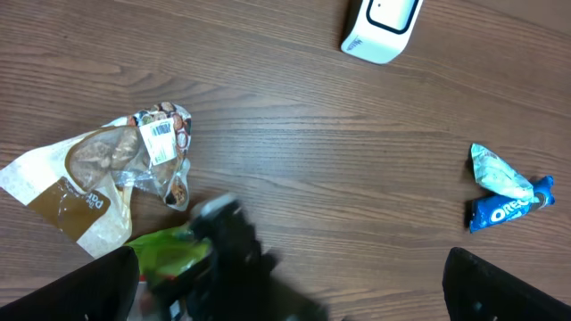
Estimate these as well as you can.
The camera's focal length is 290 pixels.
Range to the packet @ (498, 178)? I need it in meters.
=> 0.501 meters
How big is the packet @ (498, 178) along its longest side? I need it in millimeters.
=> 126 millimeters
